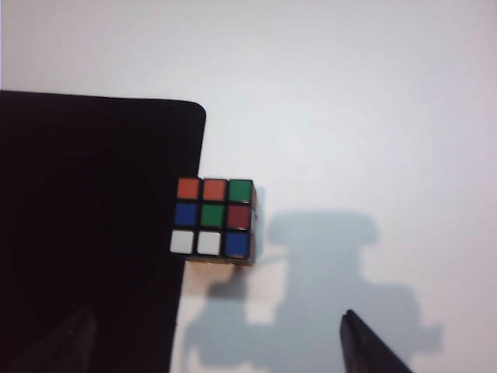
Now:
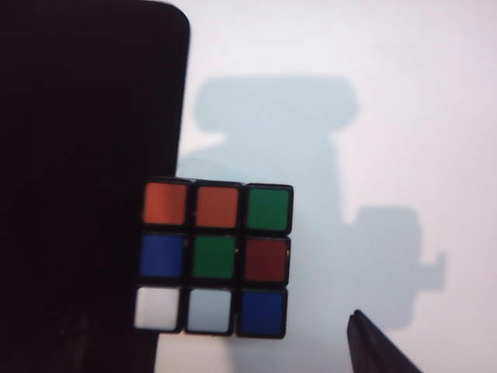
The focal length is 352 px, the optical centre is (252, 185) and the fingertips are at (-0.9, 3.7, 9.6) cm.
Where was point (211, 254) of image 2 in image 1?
[210, 213]
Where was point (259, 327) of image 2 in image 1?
[235, 252]
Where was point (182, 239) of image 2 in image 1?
[196, 206]
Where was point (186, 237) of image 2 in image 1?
[198, 205]
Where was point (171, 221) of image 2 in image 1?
[190, 197]
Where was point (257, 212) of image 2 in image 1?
[234, 192]
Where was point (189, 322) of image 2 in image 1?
[198, 249]
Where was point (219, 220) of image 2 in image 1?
[214, 196]
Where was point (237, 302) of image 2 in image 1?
[223, 239]
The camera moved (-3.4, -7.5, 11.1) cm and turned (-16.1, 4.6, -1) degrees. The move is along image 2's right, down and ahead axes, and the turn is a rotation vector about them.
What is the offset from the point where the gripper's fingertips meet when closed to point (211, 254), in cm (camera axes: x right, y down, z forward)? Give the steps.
Match in image 1: (210, 213)
Lens distortion: small
With the camera's turn undone = (210, 213) rotated by (16.1, -4.6, 1) degrees = (180, 112)
Parallax in y = 112 - 254 = -142 px
Pixels from centre = 112 - 185 = -73 px
Depth = (focal length × move down - pixels from centre × move ahead) / parallax = (352 × (-7.5) - (-73) × 11.1) / (-142) = (-2640 - (-810.3)) / (-142) = -1829.7 / (-142) = 12.9 cm
Right of the camera = (x - centre x) × depth / focal length = (211 - 252) × 12.9 / 352 = -1.5 cm
Down from the camera = (y - centre y) × depth / focal length = (254 - 185) × 12.9 / 352 = 2.5 cm
From the fingertips = (right, down, depth) - fingertips = (-1.5, 2.5, 12.9) - (-0.9, 3.7, 9.6) = (-0.6, -1.2, 3.3) cm
If I closed now, would that point be between the fingertips? no
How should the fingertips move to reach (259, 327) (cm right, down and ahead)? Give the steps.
Match in image 1: (235, 252)
Lens distortion: small
With the camera's turn undone = (235, 252) rotated by (16.1, -4.6, 1) degrees = (206, 152)
Parallax in y = 152 - 327 = -175 px
Pixels from centre = 152 - 185 = -33 px
Depth = (focal length × move down - pixels from centre × move ahead) / parallax = (352 × (-7.5) - (-33) × 11.1) / (-175) = (-2640 - (-366.3)) / (-175) = -2273.7 / (-175) = 13.0 cm
Right of the camera = (x - centre x) × depth / focal length = (259 - 252) × 13.0 / 352 = 0.3 cm
Down from the camera = (y - centre y) × depth / focal length = (327 - 185) × 13.0 / 352 = 5.2 cm
From the fingertips = (right, down, depth) - fingertips = (0.3, 5.2, 13.0) - (-0.9, 3.7, 9.6) = (1.2, 1.5, 3.4) cm
If I closed now, would that point be between the fingertips? no
